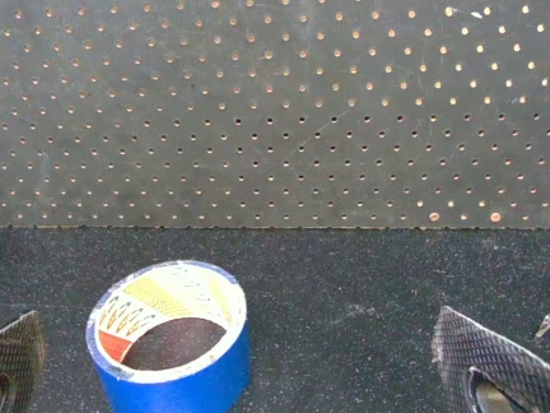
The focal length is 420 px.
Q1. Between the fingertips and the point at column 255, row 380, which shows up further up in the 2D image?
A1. the fingertips

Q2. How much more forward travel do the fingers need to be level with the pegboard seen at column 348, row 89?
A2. 24.4 centimeters

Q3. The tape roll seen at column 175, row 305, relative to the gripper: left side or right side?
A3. left

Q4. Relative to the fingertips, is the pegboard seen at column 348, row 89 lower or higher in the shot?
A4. higher

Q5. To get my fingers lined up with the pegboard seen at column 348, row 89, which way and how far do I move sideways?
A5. right by 7.8 centimeters

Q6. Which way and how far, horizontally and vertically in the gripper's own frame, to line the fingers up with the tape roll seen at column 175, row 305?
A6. left by 4.9 centimeters, then down by 13.9 centimeters

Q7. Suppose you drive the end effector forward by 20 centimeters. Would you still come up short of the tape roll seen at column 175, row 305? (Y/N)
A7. N

